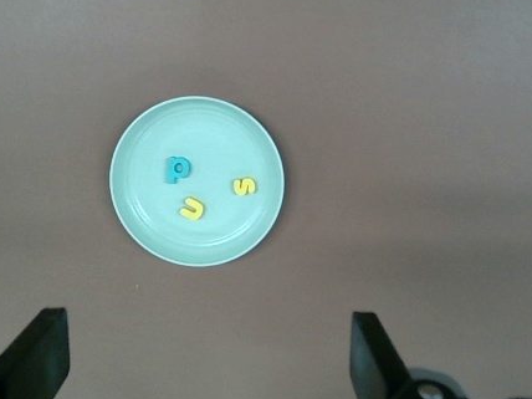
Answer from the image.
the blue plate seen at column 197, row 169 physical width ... 19.8 centimetres
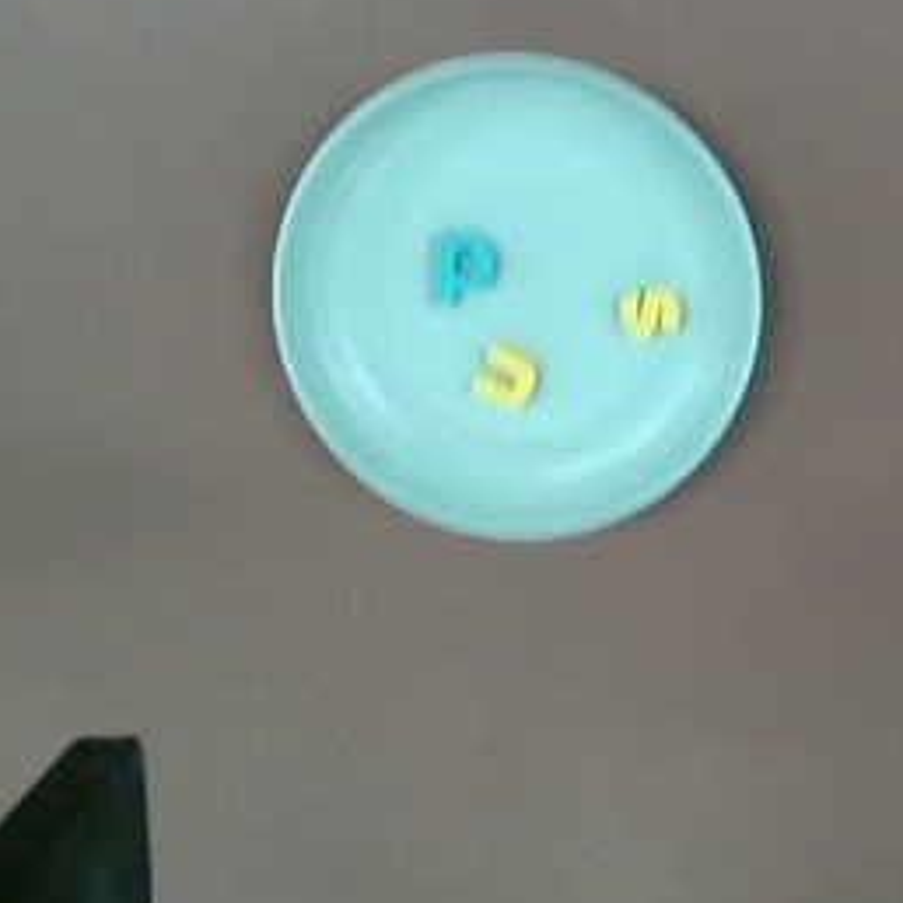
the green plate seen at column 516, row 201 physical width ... 19.8 centimetres
